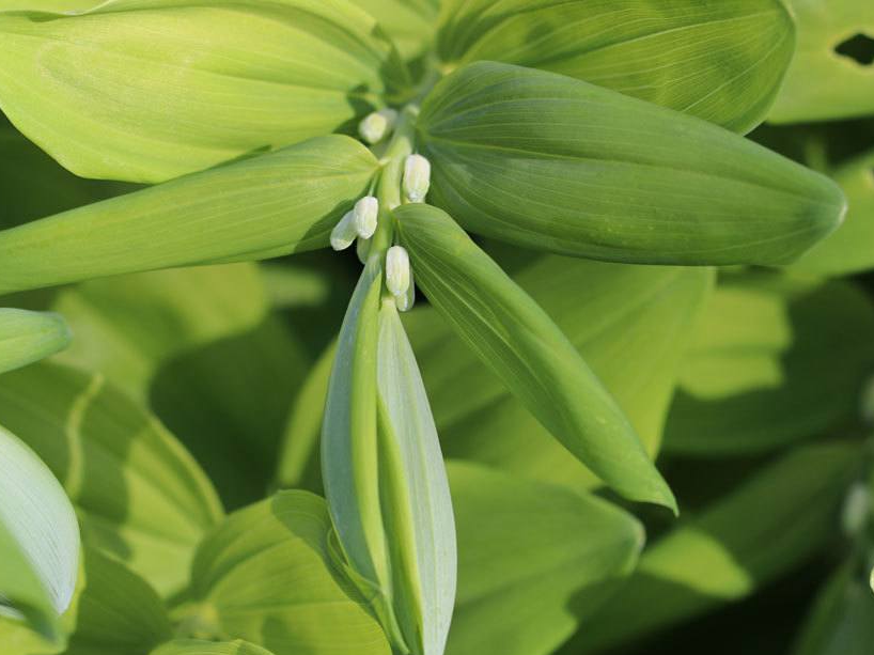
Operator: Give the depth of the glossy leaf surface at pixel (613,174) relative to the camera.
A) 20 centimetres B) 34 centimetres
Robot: B
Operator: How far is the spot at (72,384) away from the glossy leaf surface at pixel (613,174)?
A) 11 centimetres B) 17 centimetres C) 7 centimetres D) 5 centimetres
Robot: B
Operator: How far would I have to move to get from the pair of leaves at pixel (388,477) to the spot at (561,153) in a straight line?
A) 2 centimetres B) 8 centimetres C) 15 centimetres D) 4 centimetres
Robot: B
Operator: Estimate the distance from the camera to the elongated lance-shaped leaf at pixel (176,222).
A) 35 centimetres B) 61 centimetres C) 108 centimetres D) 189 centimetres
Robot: A
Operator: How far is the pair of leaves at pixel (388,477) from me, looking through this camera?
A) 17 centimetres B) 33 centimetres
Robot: B
